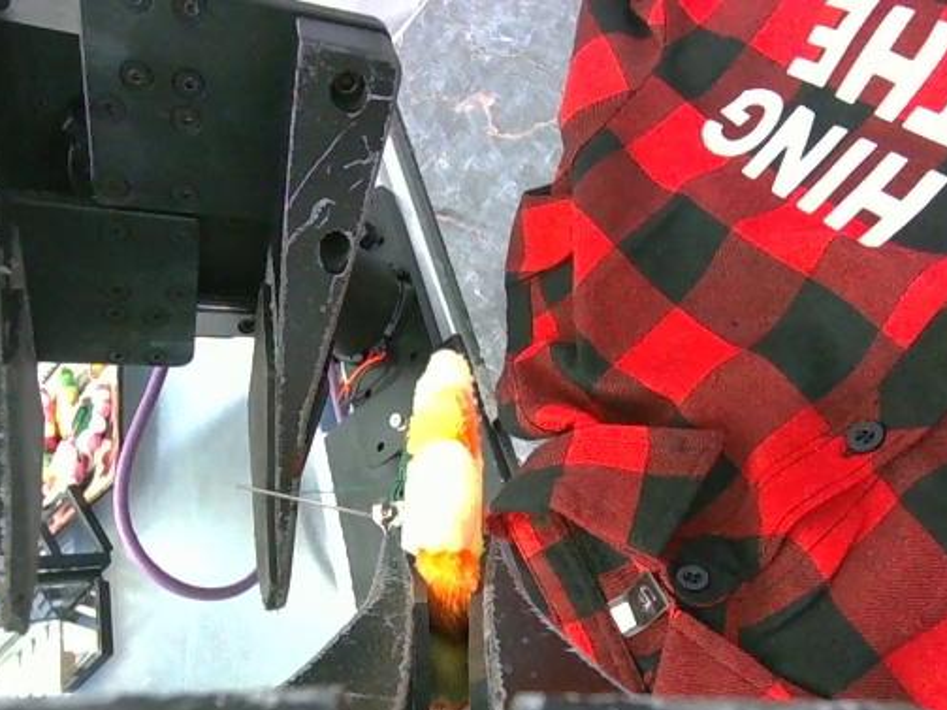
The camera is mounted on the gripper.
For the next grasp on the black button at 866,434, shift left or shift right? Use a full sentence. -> From the hand's current position, the black button at 866,434 is to the right.
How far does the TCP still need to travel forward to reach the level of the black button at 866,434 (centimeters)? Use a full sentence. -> The along-axis distance from the fingertips to the black button at 866,434 works out to 9.1 cm.
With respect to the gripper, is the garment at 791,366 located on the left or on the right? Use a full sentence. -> In the photo, the garment is found to the right of the gripper.
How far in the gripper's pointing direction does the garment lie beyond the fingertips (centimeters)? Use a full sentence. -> Along the tool axis, the garment sits beyond the tool tip by 12.6 cm.
